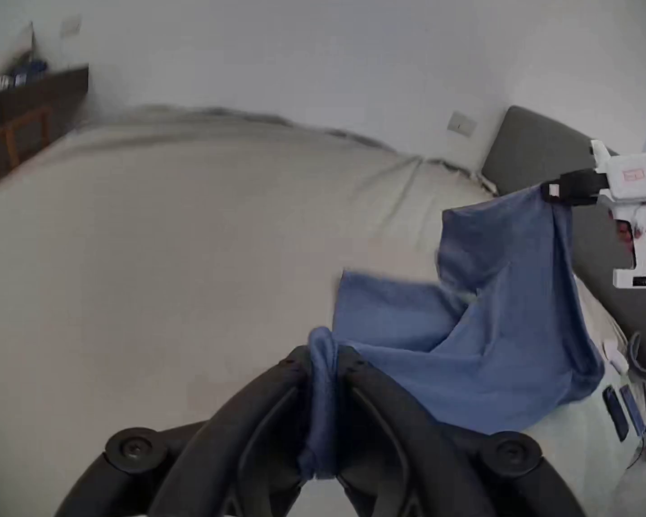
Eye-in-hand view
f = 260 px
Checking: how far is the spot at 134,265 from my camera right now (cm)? 30.7 centimetres, roughly.
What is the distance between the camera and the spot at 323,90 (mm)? Its depth is about 975 millimetres.
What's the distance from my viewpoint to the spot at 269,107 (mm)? Around 1001 millimetres.
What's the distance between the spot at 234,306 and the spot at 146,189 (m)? Around 0.345 metres, point to point.
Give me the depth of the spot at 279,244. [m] The camera is 0.426 metres from the spot at 279,244.
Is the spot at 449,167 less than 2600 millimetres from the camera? Yes
